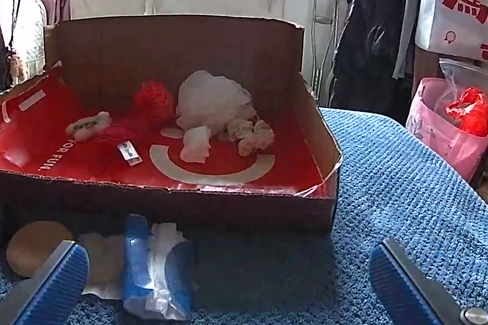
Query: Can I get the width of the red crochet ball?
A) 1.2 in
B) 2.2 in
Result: B
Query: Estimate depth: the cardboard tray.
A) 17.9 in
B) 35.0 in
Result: A
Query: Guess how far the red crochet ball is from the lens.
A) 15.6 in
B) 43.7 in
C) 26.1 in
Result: A
